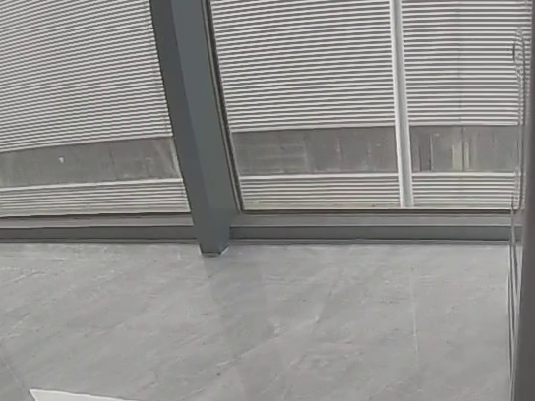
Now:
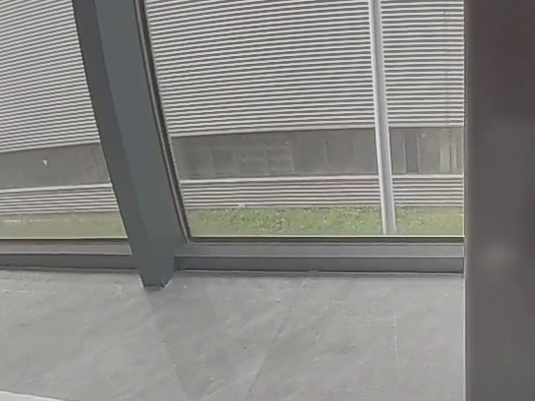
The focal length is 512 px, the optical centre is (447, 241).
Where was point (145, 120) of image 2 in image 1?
[206, 93]
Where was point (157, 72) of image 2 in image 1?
[219, 58]
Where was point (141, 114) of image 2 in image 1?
[202, 86]
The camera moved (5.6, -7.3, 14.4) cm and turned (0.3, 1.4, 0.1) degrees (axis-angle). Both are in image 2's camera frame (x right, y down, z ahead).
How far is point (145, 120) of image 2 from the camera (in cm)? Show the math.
In image 1: (206, 93)
Lens distortion: too large to triangulate
Estimated depth ≈ 108.0 cm
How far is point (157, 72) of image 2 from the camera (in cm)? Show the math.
In image 1: (219, 58)
Lens distortion: too large to triangulate
Estimated depth ≈ 108.7 cm
